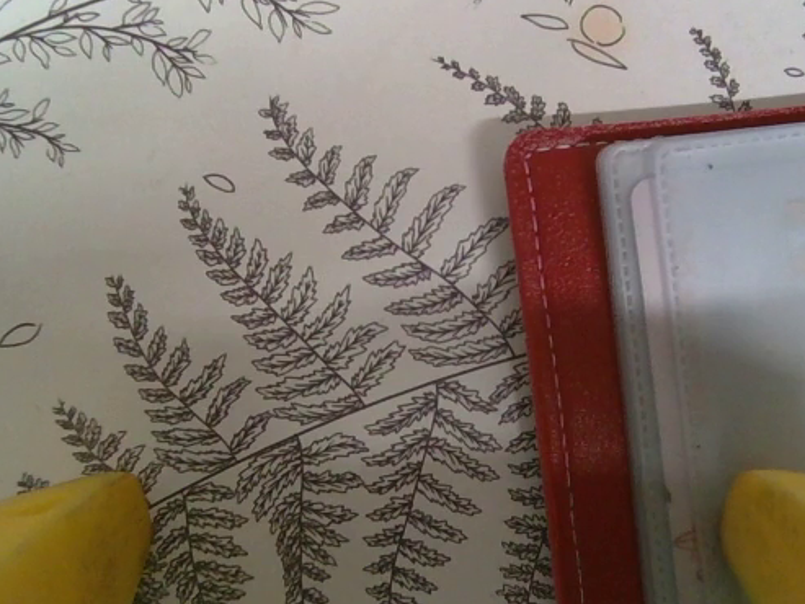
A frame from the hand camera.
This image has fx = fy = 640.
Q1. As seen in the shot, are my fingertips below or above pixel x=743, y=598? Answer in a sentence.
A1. In the shot, the fingertips are above pixel x=743, y=598.

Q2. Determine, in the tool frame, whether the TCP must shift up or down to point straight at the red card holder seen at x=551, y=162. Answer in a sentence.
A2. The gripper should go up.

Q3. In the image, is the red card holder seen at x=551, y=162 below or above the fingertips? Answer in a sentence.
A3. The red card holder seen at x=551, y=162 appears above the fingertips in the image.

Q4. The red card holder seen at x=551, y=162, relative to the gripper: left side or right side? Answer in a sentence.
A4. Pretty sure it's right.

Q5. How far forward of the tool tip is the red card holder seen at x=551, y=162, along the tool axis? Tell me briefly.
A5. Still 0.022 m.

